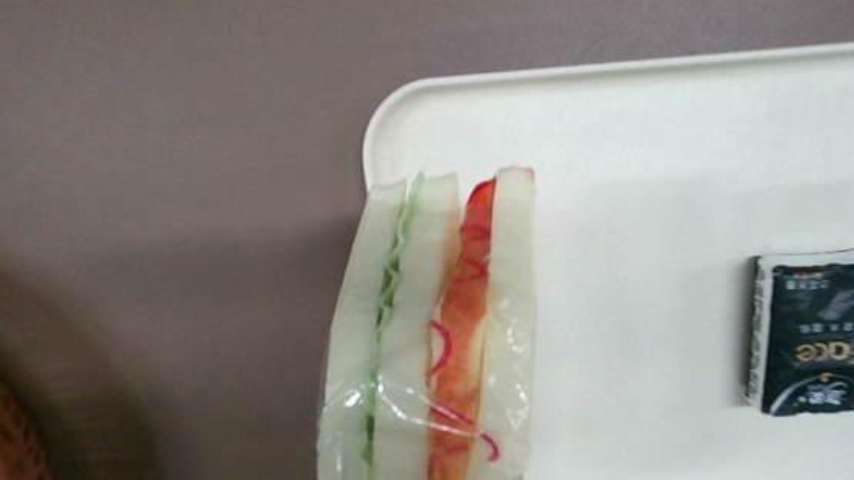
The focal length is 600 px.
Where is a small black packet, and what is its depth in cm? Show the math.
Location: (819, 303)
Edge pixels: (813, 413), (825, 253)
Size in the image = √((825 - 813)² + (413 - 253)²) = 160 px
Physical size ≈ 7.6 cm
Depth = focal length · physical size / size in the image = 600 · 7.6 / 160 = 28.5 cm
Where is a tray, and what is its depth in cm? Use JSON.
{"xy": [682, 168], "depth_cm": 27.8}
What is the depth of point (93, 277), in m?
0.299
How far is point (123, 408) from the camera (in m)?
0.320
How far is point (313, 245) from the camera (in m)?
0.293
